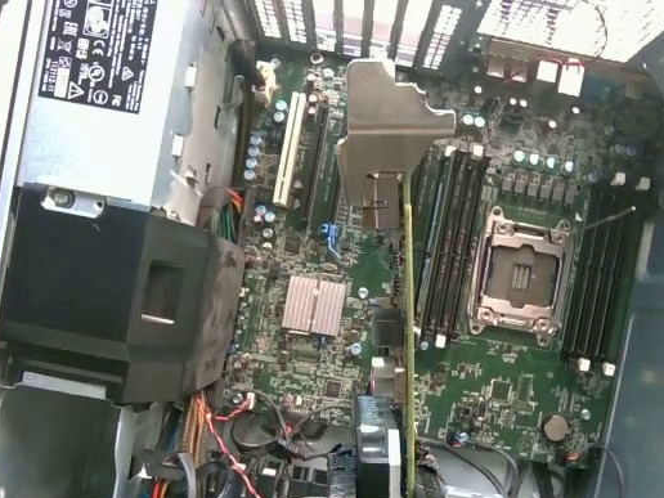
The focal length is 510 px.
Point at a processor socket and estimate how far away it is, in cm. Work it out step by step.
Location: (521, 260)
Edge pixels: (512, 329), (529, 226)
Span in pixels = √((529 - 512)² + (329 - 226)²) = 104 px
Physical span ≈ 8.3 cm
Depth = focal length · physical span / span in pixels = 510 · 8.3 / 104 = 40.7 cm
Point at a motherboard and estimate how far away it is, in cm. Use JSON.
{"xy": [530, 202], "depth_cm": 40.3}
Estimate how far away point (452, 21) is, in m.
0.320
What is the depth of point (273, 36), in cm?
37.9
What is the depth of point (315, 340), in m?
0.400
